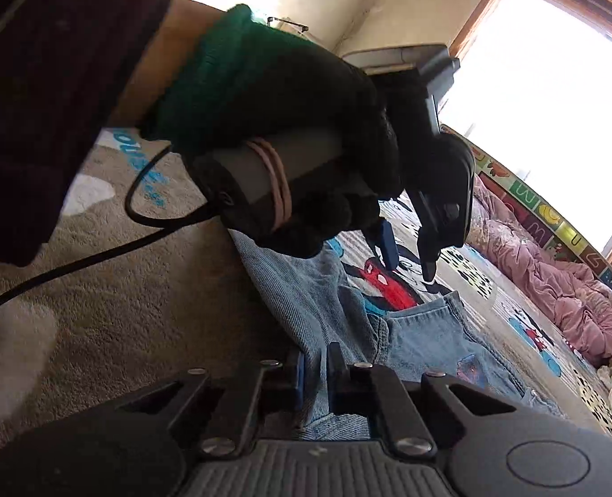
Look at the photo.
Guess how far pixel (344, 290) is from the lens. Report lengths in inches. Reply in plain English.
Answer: The camera is 10.9 in from pixel (344, 290).
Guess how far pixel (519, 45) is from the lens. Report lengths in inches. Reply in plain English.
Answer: The camera is 55.4 in from pixel (519, 45).
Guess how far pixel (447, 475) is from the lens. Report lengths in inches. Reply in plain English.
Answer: The camera is 1.8 in from pixel (447, 475).
